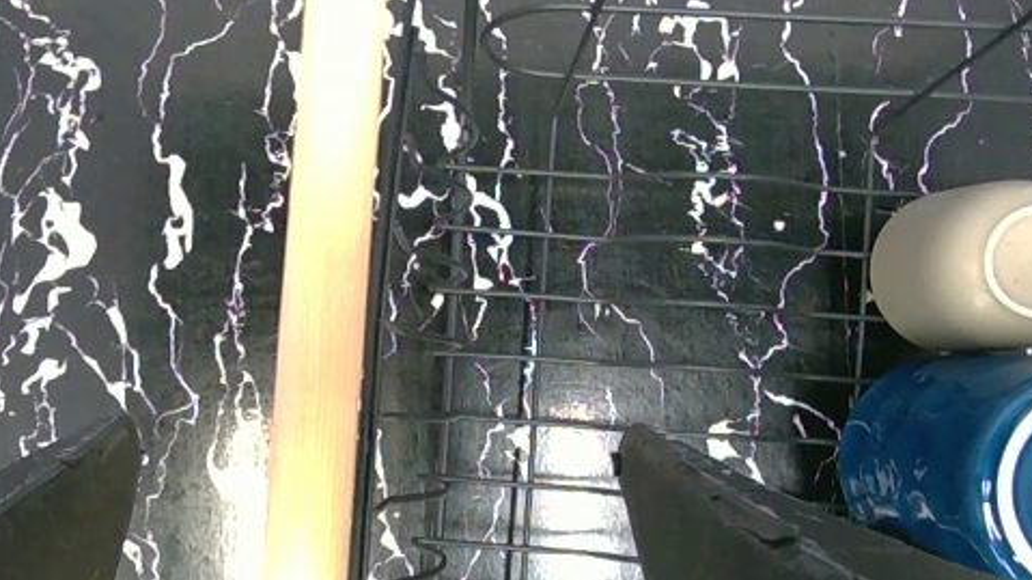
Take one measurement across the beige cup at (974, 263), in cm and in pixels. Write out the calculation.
Real size ≈ 5.9 cm
Edge pixels: (974, 186), (974, 348)
Size in pixels = 348 − 186 = 162 px
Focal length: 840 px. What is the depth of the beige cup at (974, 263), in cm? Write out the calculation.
Depth = focal length × real size ÷ size in pixels = 840 × 5.9 ÷ 162 = 30.6 cm
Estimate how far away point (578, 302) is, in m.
0.37
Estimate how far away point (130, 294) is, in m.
0.38
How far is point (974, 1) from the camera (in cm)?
37.4
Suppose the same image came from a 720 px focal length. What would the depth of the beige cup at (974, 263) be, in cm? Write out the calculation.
Depth = focal length × real size ÷ size in pixels = 720 × 5.9 ÷ 162 = 26.2 cm
